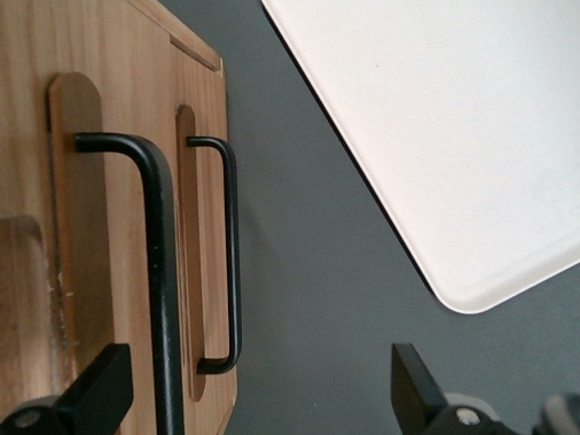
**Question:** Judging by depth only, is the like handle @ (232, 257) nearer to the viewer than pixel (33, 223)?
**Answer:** no

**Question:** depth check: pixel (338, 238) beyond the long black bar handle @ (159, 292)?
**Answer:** yes

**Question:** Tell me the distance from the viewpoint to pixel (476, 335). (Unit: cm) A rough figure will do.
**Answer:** 43 cm

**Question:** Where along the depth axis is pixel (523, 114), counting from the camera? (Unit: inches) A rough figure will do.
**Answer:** 15 in

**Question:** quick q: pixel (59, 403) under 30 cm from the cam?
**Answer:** yes

